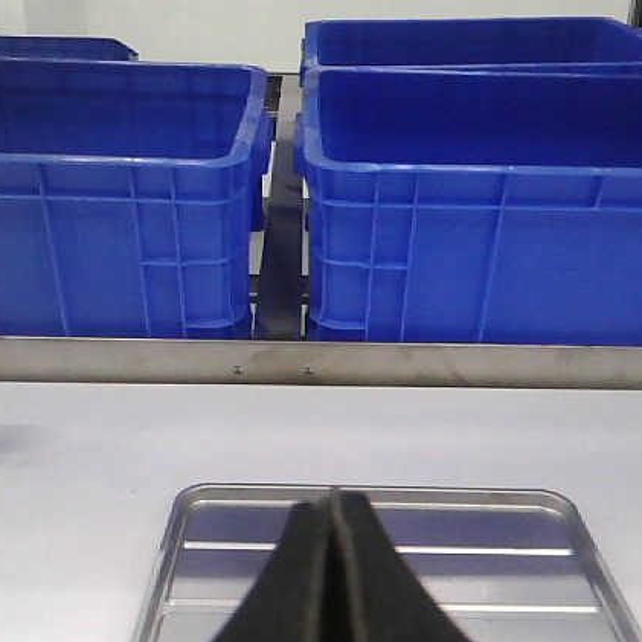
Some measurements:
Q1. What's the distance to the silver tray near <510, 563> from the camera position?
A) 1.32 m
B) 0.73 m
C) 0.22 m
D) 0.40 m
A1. D

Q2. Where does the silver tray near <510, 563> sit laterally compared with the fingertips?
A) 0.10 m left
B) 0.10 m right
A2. B

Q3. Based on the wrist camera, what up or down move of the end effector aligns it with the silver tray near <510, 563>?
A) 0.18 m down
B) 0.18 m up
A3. A

